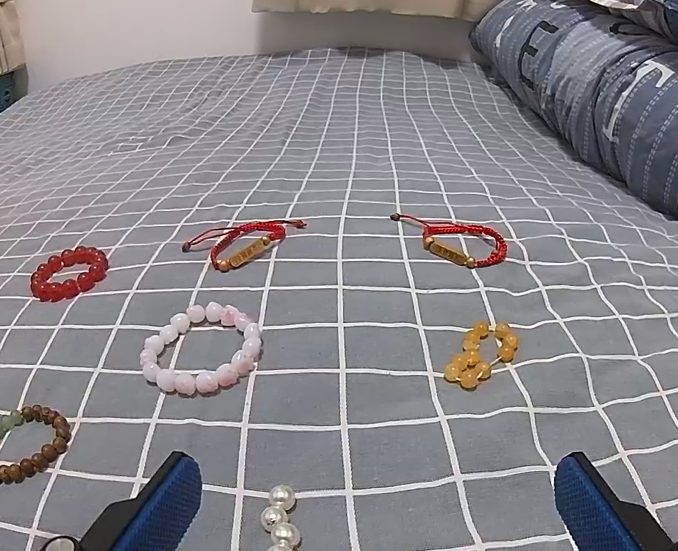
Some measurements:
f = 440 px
3D distance between pixel (x=289, y=306) and pixel (x=404, y=434): 11.7 centimeters
pixel (x=371, y=395) z distance from camera: 22.3 centimeters
pixel (x=289, y=306) camera depth: 28.2 centimeters
straight-line distance pixel (x=326, y=98) to pixel (x=234, y=147): 32.2 centimeters
depth to pixel (x=234, y=147): 61.8 centimeters
